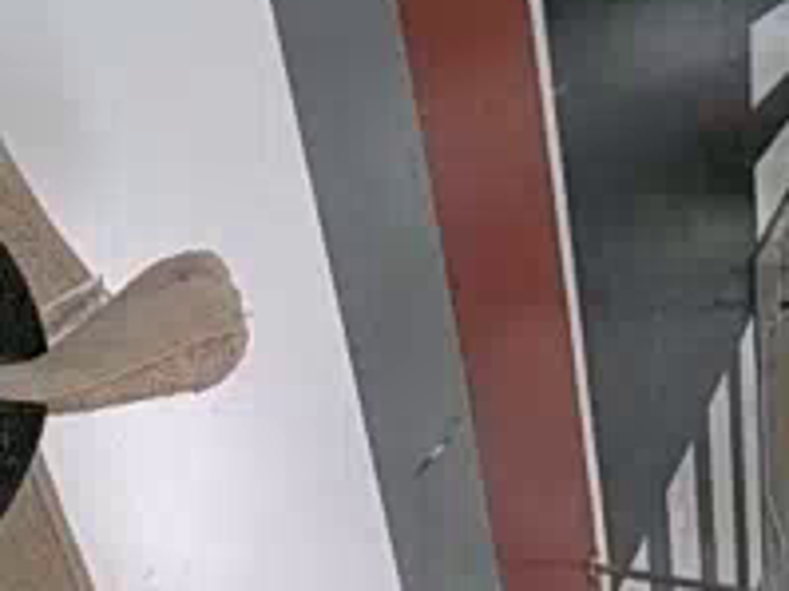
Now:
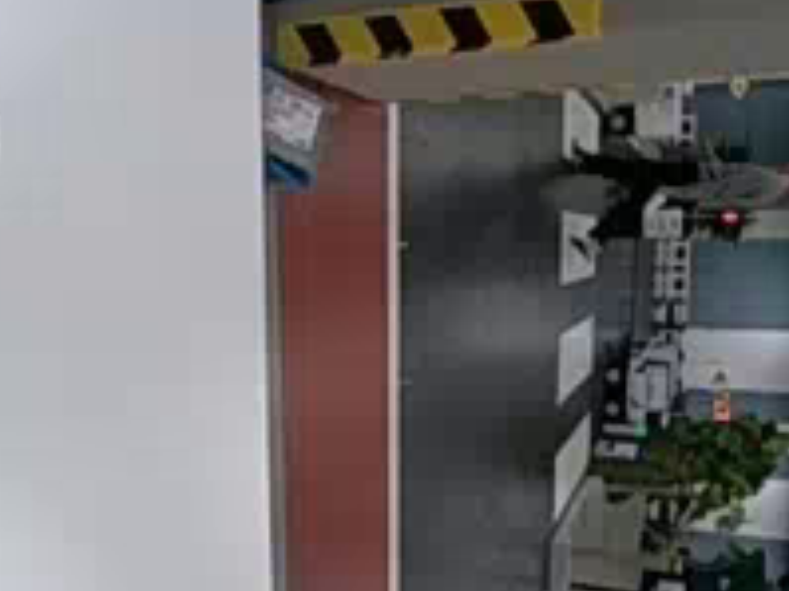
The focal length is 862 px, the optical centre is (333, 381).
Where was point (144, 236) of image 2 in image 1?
out of view
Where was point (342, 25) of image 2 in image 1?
out of view
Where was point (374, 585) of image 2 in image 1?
[552, 313]
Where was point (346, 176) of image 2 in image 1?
out of view
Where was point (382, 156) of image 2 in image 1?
out of view
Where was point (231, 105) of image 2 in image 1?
out of view
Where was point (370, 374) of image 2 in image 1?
[519, 88]
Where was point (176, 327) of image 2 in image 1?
out of view
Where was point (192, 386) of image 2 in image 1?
out of view
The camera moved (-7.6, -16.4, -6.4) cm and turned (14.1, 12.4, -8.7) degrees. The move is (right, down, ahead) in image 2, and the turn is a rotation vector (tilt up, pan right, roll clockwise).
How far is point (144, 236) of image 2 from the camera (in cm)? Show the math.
In image 1: out of view, so can't triangulate
Depth by eye ≈ 41.7 cm
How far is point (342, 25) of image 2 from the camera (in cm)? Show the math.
In image 1: out of view, so can't triangulate
Depth by eye ≈ 210.9 cm
